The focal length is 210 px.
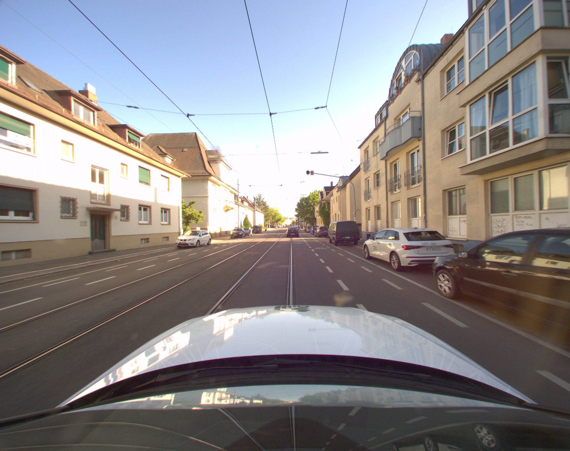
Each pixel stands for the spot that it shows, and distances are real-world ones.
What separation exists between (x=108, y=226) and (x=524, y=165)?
772 inches

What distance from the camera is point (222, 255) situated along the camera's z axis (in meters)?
11.7

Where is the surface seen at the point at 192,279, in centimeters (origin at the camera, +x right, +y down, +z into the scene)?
(-287, 161, 633)

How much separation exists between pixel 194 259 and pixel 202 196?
20894mm

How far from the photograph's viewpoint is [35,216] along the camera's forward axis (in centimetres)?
955

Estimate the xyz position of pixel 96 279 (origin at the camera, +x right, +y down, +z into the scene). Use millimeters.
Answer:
(-6074, 1703, 6730)

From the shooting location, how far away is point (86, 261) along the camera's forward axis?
10083 mm

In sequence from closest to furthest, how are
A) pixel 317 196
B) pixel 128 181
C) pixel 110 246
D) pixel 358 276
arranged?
1. pixel 358 276
2. pixel 110 246
3. pixel 128 181
4. pixel 317 196

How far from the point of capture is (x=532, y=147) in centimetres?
554

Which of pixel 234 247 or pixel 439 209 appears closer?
pixel 439 209

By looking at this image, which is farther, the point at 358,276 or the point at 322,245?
the point at 322,245

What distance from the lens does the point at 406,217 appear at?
1298cm

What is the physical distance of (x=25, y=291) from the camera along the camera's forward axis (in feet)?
18.1

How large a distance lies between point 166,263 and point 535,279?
10.7 metres

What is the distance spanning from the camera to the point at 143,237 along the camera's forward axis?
1636cm

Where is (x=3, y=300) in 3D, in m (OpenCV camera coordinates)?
(-6.52, 1.71, 4.87)

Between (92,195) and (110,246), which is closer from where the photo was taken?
(92,195)

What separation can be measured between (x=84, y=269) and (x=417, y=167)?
1634 cm

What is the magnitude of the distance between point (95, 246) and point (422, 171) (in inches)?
747

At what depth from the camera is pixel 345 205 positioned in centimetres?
2950

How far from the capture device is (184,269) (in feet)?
26.0

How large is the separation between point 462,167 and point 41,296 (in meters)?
13.1

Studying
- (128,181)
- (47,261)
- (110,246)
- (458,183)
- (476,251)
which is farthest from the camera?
(128,181)
